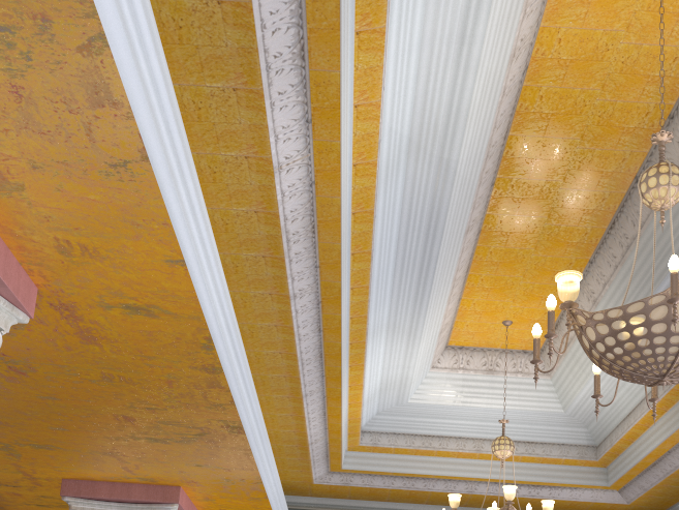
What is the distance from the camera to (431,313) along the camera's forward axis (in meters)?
7.16

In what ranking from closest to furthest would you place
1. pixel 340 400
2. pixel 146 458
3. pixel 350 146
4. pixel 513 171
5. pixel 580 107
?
pixel 350 146, pixel 580 107, pixel 513 171, pixel 146 458, pixel 340 400

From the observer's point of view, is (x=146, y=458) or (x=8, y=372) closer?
(x=8, y=372)

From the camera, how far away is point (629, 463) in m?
8.32

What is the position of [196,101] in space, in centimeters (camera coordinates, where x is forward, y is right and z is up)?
(393, -58, 59)

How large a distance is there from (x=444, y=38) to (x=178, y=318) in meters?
1.77

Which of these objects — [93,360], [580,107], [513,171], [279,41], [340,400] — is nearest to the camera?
[279,41]

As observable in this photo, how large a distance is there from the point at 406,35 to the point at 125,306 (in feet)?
5.77

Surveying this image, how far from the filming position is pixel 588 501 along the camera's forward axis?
9160 millimetres

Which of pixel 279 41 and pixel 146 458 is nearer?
pixel 279 41

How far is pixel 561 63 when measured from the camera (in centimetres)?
533

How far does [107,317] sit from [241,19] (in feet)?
5.41

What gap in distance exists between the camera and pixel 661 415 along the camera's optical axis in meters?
7.53

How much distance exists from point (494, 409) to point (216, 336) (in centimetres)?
477

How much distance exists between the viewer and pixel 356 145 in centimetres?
461

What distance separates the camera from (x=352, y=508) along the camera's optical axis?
9838 mm

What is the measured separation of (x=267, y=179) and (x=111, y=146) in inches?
47.6

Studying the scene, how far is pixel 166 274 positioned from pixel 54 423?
8.61ft

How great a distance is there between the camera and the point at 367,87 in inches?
168

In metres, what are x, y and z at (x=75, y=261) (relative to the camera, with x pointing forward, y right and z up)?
(3.99, -1.14, -0.03)

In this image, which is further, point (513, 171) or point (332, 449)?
point (332, 449)

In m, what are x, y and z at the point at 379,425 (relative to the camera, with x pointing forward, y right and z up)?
(9.04, 0.42, -1.70)

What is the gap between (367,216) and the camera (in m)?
5.19
